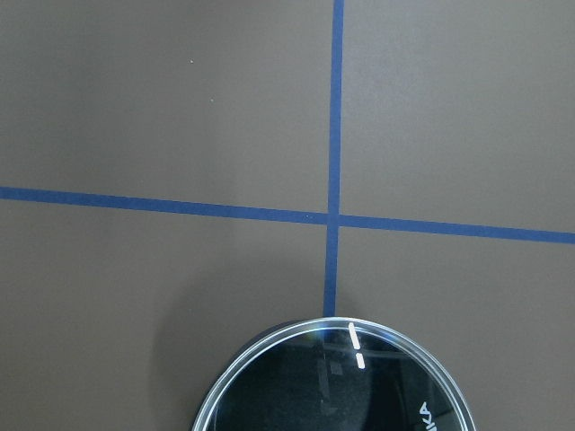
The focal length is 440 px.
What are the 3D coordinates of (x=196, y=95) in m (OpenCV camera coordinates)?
(-0.108, -0.102, 0.370)

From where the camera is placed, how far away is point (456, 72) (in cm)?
40.3

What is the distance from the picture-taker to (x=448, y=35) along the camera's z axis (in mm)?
409

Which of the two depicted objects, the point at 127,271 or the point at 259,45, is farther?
the point at 259,45

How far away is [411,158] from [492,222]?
0.090 metres

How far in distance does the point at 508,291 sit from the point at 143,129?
0.333 metres

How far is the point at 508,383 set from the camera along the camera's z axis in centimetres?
35.7

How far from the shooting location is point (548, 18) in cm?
42.5

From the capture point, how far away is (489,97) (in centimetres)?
40.2

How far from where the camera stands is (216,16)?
0.385 metres

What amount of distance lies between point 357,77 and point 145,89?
181 mm

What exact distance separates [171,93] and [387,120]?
186 mm

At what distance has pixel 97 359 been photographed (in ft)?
1.063

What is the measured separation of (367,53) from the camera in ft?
1.296

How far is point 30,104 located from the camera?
352 mm

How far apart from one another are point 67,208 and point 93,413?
0.155m

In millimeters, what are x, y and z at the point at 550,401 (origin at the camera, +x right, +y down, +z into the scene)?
(186, 153, 358)

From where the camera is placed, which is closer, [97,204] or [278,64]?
[97,204]

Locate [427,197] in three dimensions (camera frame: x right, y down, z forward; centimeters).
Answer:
(8.9, -1.5, 37.8)

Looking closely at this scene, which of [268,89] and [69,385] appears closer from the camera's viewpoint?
[69,385]

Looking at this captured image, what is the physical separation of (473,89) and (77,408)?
16.36 inches
